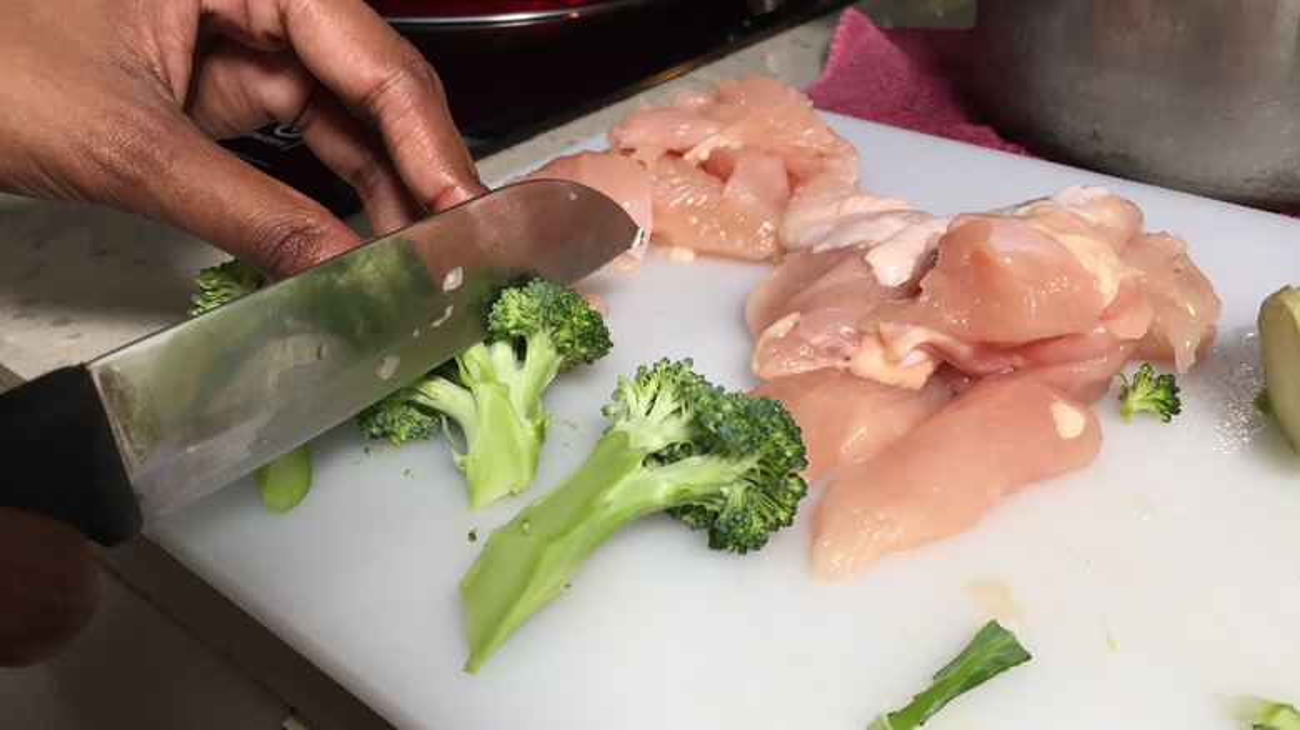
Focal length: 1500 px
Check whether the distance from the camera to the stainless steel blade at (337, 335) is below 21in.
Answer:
Yep
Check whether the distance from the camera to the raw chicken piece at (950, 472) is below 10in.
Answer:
Nope
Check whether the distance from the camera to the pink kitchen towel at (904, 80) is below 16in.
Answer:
Nope
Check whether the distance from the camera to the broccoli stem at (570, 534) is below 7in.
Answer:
Nope
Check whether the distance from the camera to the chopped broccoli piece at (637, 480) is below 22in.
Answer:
Yep
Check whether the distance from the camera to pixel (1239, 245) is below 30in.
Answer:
Yep
